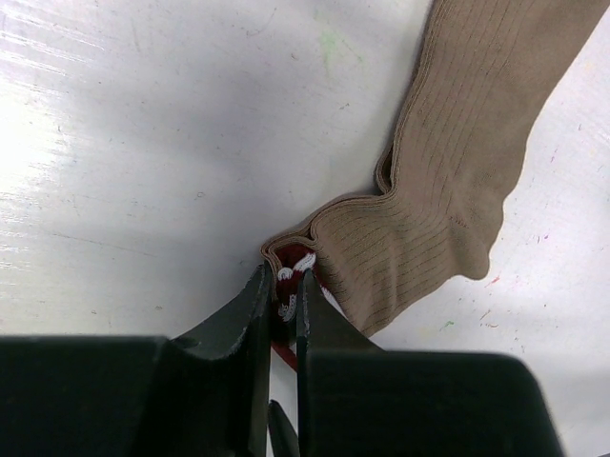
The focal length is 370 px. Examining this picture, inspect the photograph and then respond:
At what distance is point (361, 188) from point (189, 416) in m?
0.120

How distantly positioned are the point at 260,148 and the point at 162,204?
0.039m

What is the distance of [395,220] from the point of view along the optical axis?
16.3cm

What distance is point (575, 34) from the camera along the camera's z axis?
0.523ft

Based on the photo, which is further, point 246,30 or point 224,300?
point 224,300

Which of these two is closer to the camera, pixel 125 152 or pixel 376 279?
pixel 125 152

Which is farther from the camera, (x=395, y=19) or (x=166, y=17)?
(x=395, y=19)

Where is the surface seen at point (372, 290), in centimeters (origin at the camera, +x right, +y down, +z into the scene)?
(3.3, 2.9, 18.0)

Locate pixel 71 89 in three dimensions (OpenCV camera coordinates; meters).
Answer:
(-0.064, -0.039, 0.102)

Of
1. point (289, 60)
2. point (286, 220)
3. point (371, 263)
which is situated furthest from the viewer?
point (371, 263)

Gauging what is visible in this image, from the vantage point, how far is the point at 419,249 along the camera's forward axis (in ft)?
0.582

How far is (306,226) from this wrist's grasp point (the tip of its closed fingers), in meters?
0.021

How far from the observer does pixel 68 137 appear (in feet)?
0.349

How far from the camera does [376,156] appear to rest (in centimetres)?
15.1

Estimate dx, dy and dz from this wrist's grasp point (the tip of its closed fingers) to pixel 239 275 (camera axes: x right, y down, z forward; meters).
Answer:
(-0.020, 0.000, 0.001)

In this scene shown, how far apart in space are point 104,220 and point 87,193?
1.0 cm

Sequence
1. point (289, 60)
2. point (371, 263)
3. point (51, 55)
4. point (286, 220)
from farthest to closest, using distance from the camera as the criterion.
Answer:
point (371, 263)
point (286, 220)
point (289, 60)
point (51, 55)

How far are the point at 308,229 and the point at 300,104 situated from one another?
0.049 metres

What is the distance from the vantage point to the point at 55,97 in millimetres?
101

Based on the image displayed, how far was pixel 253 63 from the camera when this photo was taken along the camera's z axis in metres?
0.117

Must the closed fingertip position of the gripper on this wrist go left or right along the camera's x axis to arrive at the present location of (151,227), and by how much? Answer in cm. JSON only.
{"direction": "left", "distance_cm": 4.6}

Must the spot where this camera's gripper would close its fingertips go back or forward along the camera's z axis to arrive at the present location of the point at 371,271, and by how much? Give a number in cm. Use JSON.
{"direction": "forward", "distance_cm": 2.4}

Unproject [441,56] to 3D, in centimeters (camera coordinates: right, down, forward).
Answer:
(5.2, -6.6, 14.0)

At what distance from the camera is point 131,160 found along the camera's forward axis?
4.56 inches

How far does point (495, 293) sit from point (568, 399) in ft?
0.795

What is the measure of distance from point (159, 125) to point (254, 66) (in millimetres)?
35

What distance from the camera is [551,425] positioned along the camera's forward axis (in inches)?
1.20
